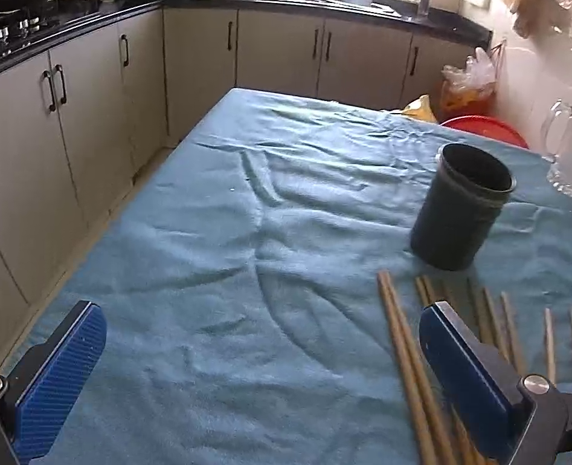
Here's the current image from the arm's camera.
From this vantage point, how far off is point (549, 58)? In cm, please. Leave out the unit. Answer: 80.4
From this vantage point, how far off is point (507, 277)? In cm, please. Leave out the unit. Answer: 34.7
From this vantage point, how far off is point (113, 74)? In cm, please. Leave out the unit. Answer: 117.1
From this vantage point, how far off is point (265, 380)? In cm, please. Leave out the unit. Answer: 24.5
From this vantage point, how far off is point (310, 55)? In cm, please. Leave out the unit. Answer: 143.6
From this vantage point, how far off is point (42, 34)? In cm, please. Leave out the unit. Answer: 81.5
